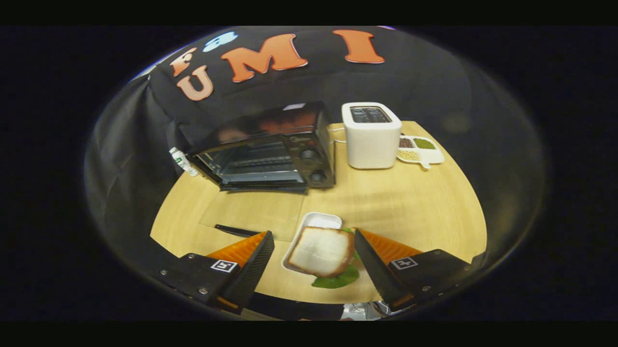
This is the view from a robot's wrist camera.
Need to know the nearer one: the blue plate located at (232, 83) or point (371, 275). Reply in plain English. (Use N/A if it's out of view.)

N/A

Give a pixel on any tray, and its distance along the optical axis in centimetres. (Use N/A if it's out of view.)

(323, 221), 27 cm

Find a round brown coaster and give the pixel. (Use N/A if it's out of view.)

N/A

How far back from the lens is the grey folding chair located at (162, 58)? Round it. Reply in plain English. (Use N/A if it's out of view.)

N/A

